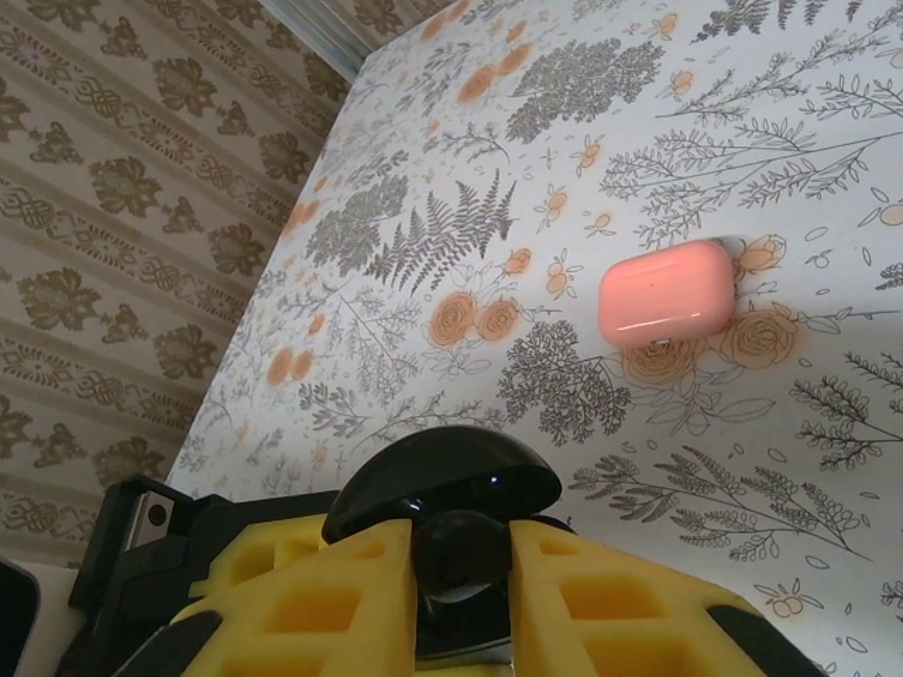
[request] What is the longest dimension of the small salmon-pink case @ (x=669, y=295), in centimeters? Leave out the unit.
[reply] 5.7
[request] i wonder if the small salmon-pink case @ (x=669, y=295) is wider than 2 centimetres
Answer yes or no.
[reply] Yes
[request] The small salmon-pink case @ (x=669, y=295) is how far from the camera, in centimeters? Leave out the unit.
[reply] 23.3
